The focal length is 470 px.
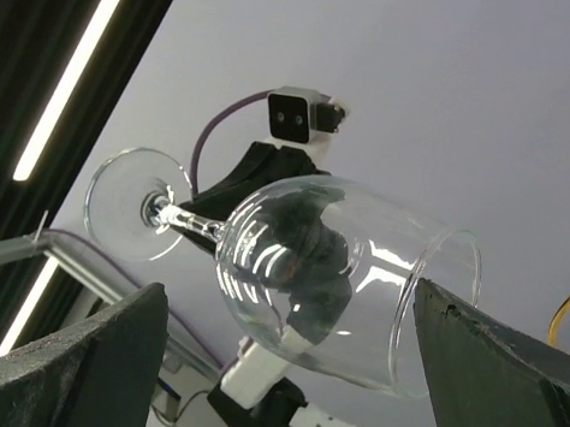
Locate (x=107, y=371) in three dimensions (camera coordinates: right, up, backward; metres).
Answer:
(-0.038, -0.033, -0.100)

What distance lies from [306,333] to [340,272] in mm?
27

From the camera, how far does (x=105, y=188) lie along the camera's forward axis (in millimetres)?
271

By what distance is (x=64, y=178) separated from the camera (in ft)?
9.57

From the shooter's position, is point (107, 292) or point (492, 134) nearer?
point (492, 134)

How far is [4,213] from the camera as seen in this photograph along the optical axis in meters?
2.62

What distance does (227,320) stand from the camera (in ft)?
3.08

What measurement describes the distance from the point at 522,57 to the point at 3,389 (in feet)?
2.80

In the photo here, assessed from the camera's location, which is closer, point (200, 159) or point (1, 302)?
point (200, 159)

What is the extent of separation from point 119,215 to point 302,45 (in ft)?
2.12

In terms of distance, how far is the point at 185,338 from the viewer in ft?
3.13

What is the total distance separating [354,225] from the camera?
0.558 ft

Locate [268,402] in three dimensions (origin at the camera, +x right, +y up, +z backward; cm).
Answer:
(-2.1, -25.3, -62.4)

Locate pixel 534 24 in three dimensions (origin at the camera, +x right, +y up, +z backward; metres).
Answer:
(0.401, 0.303, -0.743)

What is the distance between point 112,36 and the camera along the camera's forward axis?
252.9cm

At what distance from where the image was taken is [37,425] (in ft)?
0.24

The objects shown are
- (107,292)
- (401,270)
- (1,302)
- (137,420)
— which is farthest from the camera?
(1,302)

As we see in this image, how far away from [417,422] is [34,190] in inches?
101.23

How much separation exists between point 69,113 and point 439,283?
2.79 m

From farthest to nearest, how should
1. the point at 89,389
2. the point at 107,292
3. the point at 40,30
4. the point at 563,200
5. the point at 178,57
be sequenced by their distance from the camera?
the point at 40,30 > the point at 107,292 > the point at 178,57 > the point at 563,200 > the point at 89,389

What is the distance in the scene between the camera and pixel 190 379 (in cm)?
94.7

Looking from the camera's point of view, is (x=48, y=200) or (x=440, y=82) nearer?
(x=440, y=82)

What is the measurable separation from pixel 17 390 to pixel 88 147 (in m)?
3.12
